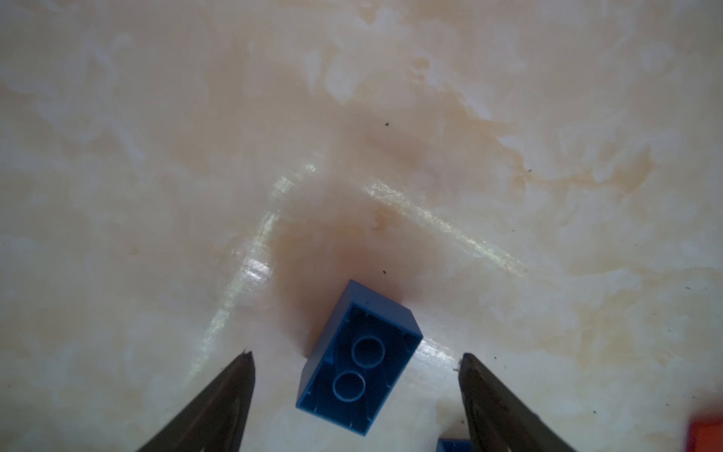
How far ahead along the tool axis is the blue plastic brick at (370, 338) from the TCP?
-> 0.008 m
